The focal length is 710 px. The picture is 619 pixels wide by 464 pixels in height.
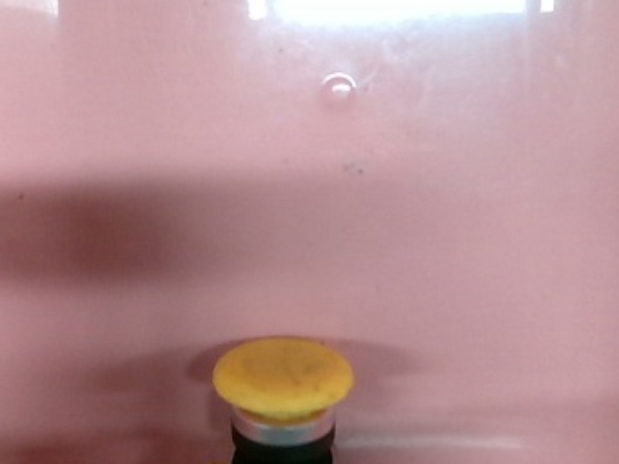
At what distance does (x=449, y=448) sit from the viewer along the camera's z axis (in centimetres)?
22.1

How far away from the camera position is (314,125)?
0.200 meters

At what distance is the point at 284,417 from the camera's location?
0.184 m

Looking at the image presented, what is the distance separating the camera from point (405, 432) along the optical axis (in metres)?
0.219

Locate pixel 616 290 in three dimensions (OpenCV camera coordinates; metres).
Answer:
(0.091, 0.018, 0.212)

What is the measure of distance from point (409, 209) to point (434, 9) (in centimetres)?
5.5

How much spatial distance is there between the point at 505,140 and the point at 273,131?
2.58 inches

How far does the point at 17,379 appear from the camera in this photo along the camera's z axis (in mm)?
212

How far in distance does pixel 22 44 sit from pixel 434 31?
0.113 m

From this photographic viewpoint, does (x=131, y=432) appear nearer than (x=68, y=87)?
No

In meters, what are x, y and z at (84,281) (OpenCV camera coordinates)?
(-0.067, 0.015, 0.206)

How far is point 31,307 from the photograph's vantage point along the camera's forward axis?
0.207 meters

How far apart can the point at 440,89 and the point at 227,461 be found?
0.427ft

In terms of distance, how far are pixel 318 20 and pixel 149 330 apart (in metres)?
0.102

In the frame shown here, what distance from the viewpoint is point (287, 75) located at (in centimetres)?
19.7

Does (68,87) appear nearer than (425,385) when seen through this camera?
Yes

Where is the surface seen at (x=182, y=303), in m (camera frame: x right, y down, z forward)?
(-0.038, 0.022, 0.209)

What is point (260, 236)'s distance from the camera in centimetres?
20.6

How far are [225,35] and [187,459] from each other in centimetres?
13.0

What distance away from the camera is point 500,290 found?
21.1 centimetres
